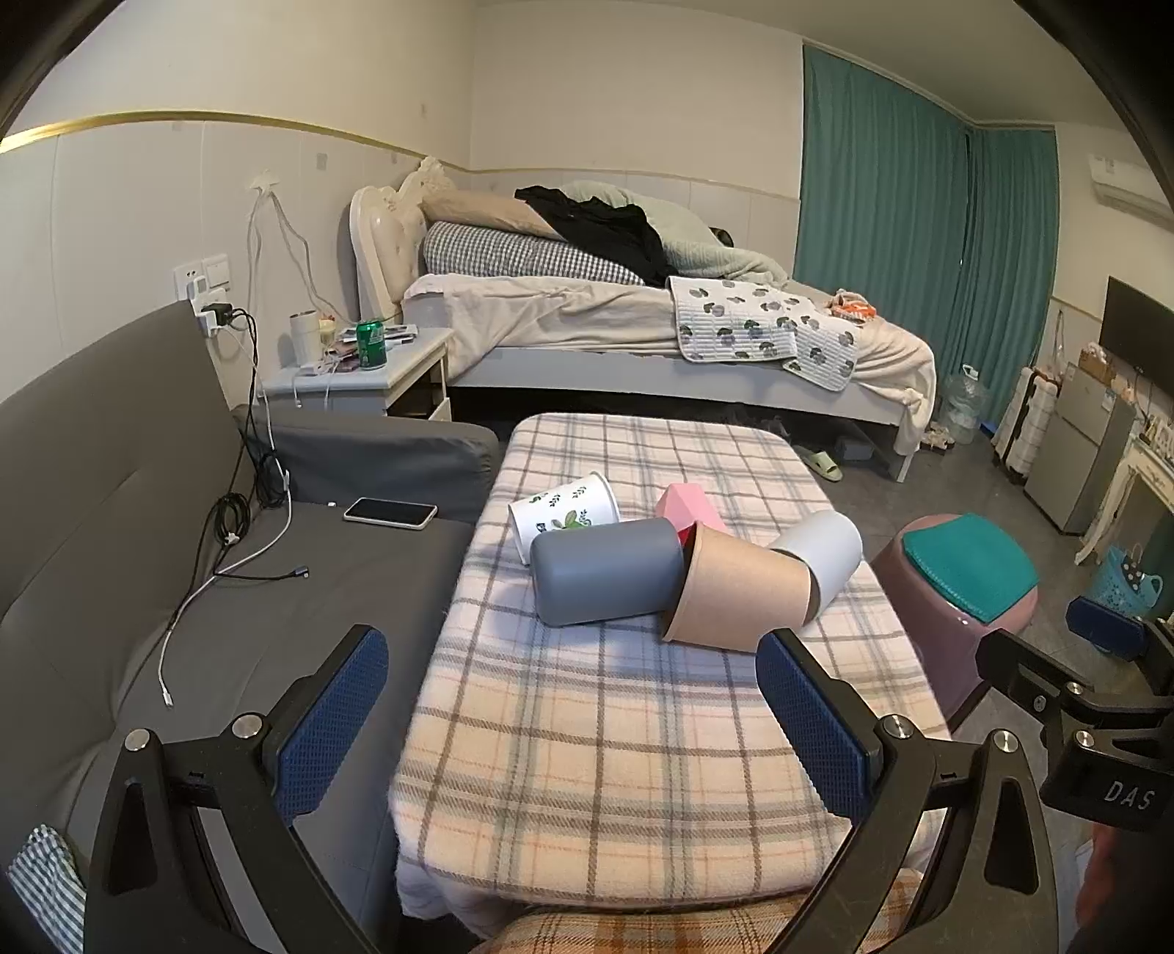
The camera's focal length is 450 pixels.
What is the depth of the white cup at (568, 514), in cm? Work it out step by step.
True span: about 8.5 cm
Edges: (514, 535), (614, 497)
Span in the image = sqrt((614 - 514)^2 + (535 - 497)^2) = 107 px
Depth = focal length * true span / span in the image = 450 * 8.5 / 107 = 35.7 cm
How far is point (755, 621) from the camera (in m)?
0.271
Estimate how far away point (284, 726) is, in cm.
6.3
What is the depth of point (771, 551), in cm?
29.6
